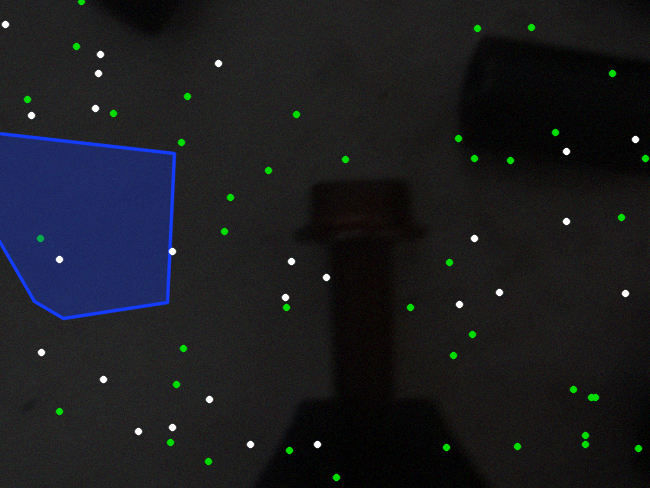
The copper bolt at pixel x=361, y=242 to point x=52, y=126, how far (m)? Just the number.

0.050

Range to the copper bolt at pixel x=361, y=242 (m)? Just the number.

0.111

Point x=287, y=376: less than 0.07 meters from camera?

no

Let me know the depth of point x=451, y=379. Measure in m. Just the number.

0.132

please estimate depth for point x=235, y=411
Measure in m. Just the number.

0.132

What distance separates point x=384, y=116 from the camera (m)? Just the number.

0.127

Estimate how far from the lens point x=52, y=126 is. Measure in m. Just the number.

0.125

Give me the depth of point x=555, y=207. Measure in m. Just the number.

0.129

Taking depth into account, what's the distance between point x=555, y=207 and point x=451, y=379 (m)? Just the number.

0.032

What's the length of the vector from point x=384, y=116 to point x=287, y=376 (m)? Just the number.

0.044

